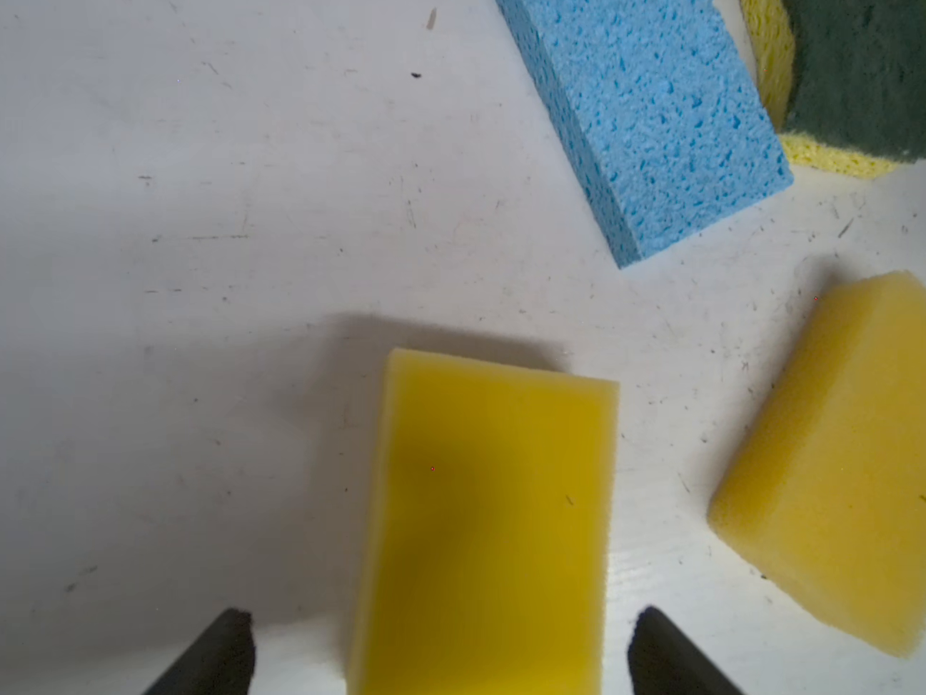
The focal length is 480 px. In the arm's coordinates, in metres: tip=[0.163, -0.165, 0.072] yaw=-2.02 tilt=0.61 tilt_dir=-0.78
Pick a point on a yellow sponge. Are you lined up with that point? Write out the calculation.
Yellow sponge: at (475, 653)
Going straight down, the gripper lands at: (409, 569)
Error right in the image ≈ 0.018 m
Error up in the image ≈ -0.021 m
Image right, in the arm's axes = (cos(yaw), sin(yaw)) = (cos(-2.02), sin(-2.02)) = (-0.434, -0.901)
Image up, in the arm's axes = (-sin(yaw), cos(yaw)) = (0.901, -0.434)
Move = error right × image right + error up × image up = 0.018 × (-0.434, -0.901) + (-0.021) × (0.901, -0.434) = (-0.027, -0.007) m
New position = tip + move = (0.163, -0.165) + (-0.027, -0.007) = (0.136, -0.172) m
Distance to move = √((-0.027)² + (-0.007)²) = 0.028 m
Lined up (within 0.02 m)? 0.028 ≥ 0.02, so no
